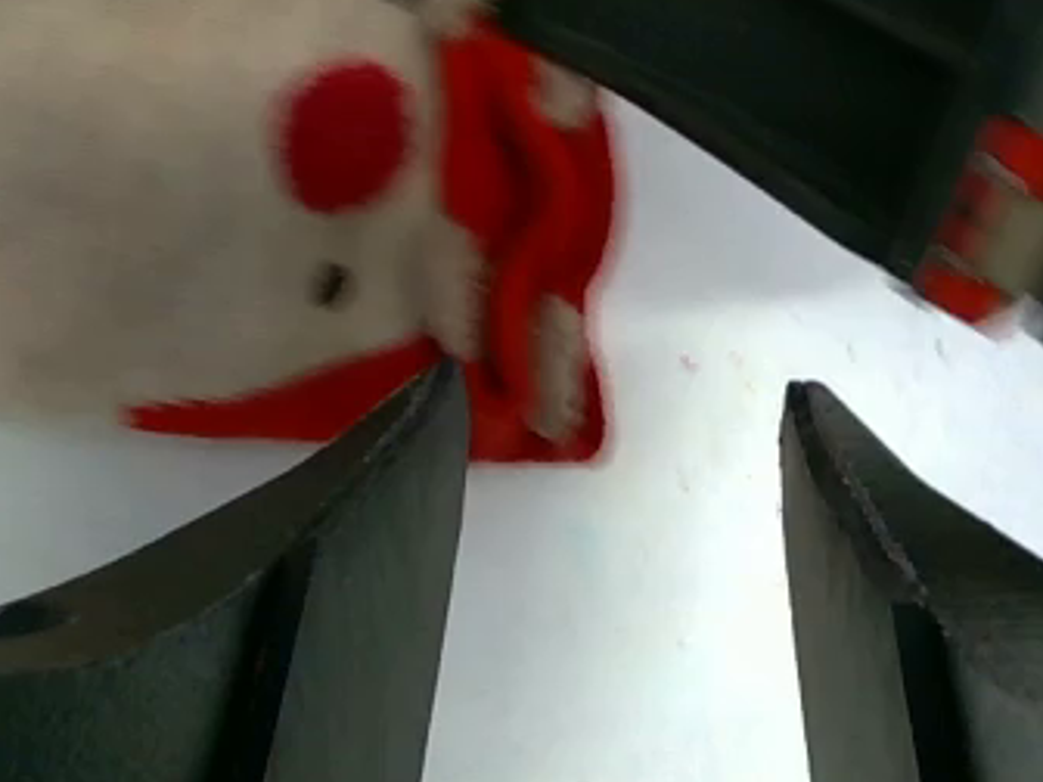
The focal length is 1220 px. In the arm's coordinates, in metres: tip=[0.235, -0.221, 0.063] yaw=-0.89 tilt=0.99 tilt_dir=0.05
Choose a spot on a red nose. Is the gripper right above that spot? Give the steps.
Red nose: at (343, 144)
Where the gripper would land: (484, 359)
Error right in the picture ~ -0.016 m
Error up in the picture ~ 0.031 m
Picture right, in the arm's axes = (cos(yaw), sin(yaw)) = (cos(-0.89), sin(-0.89)) = (0.629, -0.777)
Picture up, in the arm's axes = (-sin(yaw), cos(yaw)) = (0.777, 0.629)
Move = error right * picture right + error up * picture up = -0.016 * (0.629, -0.777) + 0.031 * (0.777, 0.629) = (0.014, 0.032) m
Target = tip + move = (0.235, -0.221) + (0.014, 0.032) = (0.249, -0.189) m
Length of the move = sqrt(0.014**2 + 0.032**2) = 0.035 m
Lined up (within 0.02 m)? 0.035 >= 0.02, so no
